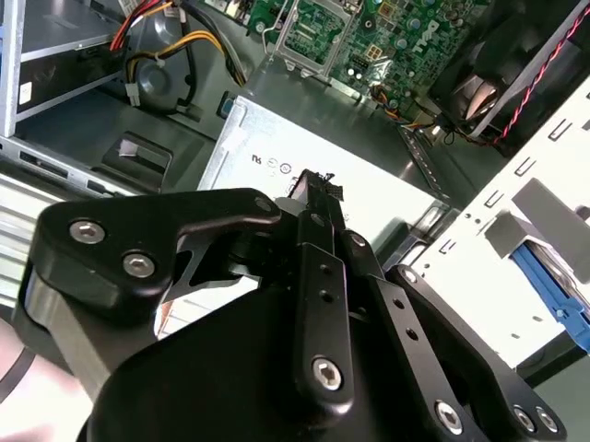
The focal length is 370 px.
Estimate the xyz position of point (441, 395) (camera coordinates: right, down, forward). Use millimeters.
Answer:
(28, 34, 69)

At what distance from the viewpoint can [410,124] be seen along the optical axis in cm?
32.7

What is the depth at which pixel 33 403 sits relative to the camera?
384 millimetres

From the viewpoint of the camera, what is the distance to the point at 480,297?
1.518 feet

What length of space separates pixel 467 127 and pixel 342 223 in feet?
0.381

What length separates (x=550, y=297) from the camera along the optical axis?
0.314 meters

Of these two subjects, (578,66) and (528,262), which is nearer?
(578,66)

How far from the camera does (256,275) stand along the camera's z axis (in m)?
0.113

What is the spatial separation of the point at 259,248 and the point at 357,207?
0.119 m

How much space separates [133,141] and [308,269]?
6.42 inches

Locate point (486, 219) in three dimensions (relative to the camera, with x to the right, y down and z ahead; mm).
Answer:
(108, 0, 203)

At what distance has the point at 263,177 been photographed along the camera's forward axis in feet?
0.695

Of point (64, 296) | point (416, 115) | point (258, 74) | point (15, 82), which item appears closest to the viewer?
point (64, 296)

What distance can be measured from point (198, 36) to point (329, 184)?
0.174 meters

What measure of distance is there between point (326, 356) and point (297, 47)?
27.7 cm

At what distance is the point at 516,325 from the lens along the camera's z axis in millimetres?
486

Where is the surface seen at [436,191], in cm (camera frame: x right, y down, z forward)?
(8.9, -1.8, 22.6)

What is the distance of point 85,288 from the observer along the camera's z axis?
6.7cm

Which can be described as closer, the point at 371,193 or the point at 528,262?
the point at 371,193

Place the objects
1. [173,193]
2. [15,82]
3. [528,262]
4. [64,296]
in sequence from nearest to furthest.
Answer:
[64,296] → [173,193] → [15,82] → [528,262]

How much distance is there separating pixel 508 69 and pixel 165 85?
0.894 ft

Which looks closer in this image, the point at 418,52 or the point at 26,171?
the point at 26,171

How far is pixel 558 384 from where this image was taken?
168.4 cm
